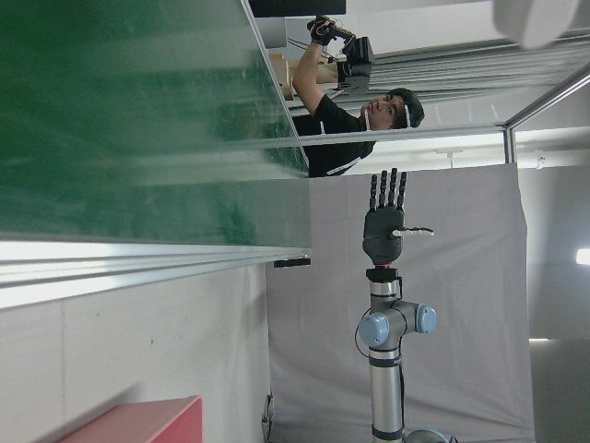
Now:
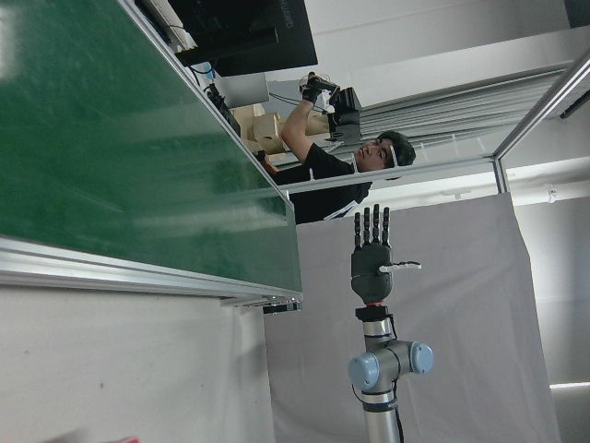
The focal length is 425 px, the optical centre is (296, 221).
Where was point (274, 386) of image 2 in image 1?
[272, 332]
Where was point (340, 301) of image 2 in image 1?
[342, 256]
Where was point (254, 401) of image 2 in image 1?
[257, 347]
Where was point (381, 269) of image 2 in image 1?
[394, 232]
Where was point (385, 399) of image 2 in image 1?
[391, 355]
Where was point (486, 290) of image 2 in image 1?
[482, 256]
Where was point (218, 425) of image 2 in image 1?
[231, 370]
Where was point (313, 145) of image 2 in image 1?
[325, 97]
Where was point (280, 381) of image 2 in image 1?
[279, 328]
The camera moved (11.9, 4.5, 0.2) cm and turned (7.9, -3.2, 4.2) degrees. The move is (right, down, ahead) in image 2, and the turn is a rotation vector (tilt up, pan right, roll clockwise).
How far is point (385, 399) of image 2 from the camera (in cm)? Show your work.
In image 1: (391, 355)
Lens distortion: small
With the camera's turn undone = (391, 355) rotated by (-7.9, 3.2, -4.2) degrees = (435, 416)
Parallax in x = 435 - 385 = 50 px
Pixels from centre = 435 - 296 = 139 px
Depth = (focal length * move right - pixels from centre * move ahead) / parallax = (425 * 11.9 - 139 * 0.2) / 50 = (5057.5 - 27.8) / 50 = 5029.7 / 50 = 100.6 cm
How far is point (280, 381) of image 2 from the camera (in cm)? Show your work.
In image 1: (279, 328)
Lens distortion: small
With the camera's turn undone = (279, 328) rotated by (-7.9, 3.2, -4.2) degrees = (313, 393)
Parallax in x = 313 - 280 = 33 px
Pixels from centre = 313 - 296 = 17 px
Depth = (focal length * move right - pixels from centre * move ahead) / parallax = (425 * 11.9 - 17 * 0.2) / 33 = (5057.5 - 3.4) / 33 = 5054.1 / 33 = 153.2 cm
